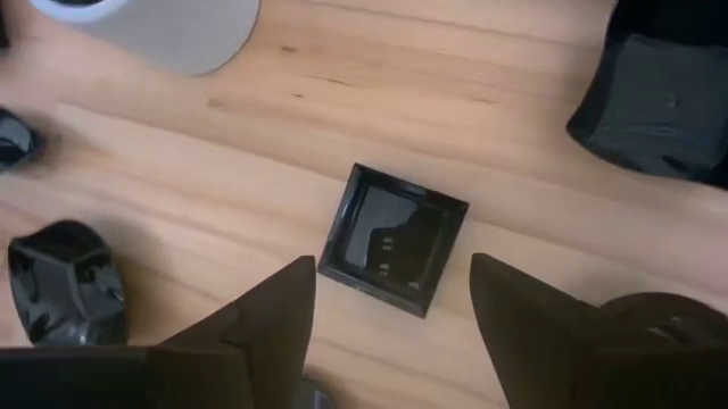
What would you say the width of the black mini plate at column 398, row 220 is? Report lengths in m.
I'd say 0.063m.

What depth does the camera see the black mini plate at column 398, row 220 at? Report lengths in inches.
It's about 7.9in away.

